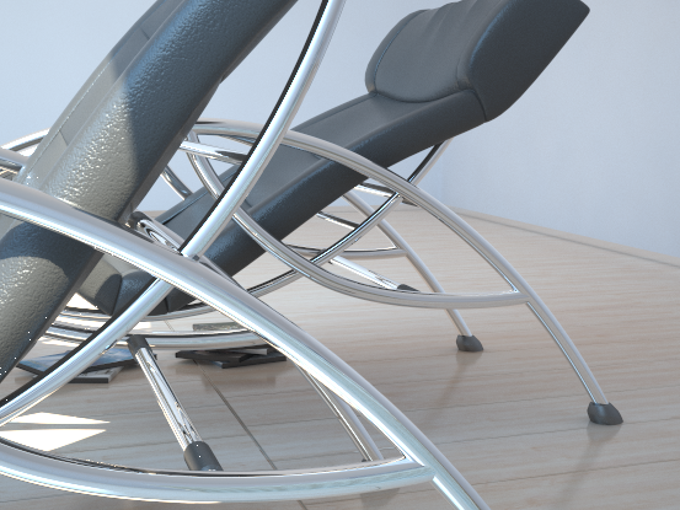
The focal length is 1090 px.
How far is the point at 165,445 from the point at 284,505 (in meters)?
0.44

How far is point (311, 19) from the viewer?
702cm

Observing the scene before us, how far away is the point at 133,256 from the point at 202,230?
103mm

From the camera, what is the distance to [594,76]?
538 cm

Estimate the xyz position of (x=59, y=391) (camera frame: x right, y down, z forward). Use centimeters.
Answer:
(-68, 33, 271)

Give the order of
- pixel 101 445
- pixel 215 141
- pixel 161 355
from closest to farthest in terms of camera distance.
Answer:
1. pixel 101 445
2. pixel 161 355
3. pixel 215 141

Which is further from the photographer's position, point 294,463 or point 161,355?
point 161,355

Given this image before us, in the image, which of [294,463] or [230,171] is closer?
[294,463]

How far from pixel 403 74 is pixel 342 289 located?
732 mm

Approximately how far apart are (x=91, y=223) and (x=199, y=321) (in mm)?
2523

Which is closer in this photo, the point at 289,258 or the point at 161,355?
the point at 289,258

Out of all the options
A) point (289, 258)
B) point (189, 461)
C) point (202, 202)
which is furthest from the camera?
point (202, 202)

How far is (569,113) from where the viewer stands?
18.5ft

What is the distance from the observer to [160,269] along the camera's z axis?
1.09 m

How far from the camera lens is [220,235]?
7.09 ft

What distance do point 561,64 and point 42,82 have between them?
3.08 metres

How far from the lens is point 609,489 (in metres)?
1.97

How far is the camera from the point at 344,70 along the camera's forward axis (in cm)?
713

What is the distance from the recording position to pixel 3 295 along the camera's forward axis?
1092 mm

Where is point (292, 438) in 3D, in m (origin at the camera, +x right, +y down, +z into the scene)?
(-0.10, 0.38, 2.31)

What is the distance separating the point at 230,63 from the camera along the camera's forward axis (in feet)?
3.74

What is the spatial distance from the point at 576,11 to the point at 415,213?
491 cm

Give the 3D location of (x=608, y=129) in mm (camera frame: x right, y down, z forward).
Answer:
(1315, -616, 5273)
